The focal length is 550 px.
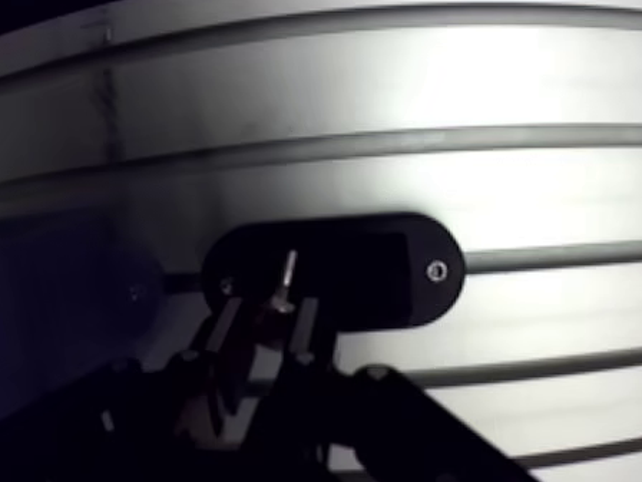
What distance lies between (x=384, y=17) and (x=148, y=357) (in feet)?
0.581

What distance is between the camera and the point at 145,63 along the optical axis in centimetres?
21.1

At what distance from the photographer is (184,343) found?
0.772 ft

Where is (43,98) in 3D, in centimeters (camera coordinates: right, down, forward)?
(-12.5, -6.4, 21.8)

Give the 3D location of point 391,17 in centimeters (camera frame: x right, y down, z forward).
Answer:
(2.7, -8.8, 20.4)

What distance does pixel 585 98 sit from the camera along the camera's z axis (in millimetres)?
196

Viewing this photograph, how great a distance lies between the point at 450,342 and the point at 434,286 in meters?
0.032

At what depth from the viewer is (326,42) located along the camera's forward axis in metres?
0.203

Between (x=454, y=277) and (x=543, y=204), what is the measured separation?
0.048 m

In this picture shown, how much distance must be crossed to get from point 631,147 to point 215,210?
0.568ft

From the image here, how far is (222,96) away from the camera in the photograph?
211mm

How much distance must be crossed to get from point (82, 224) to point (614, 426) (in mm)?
252

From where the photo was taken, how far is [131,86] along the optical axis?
214 mm

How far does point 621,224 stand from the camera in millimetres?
204

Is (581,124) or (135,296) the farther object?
(135,296)

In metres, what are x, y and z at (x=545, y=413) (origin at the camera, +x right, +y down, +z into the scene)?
(0.101, 0.078, 0.225)

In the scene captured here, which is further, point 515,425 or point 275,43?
point 515,425

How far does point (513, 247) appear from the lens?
21.1cm

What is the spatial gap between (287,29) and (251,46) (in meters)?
0.016

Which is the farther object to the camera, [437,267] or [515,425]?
[515,425]

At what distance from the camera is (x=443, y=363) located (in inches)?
8.79
